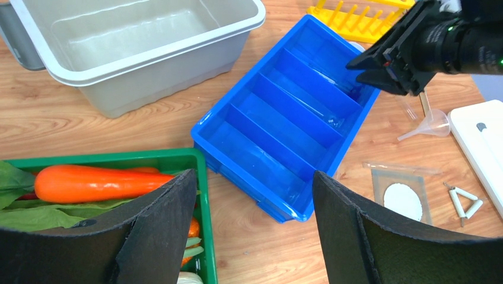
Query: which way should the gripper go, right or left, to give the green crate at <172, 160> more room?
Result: right
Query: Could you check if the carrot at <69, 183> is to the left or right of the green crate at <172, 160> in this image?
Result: left
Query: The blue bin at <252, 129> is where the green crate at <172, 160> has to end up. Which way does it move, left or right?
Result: right
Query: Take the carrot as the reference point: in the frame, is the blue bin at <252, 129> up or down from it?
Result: up
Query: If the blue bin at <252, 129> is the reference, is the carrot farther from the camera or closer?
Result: closer
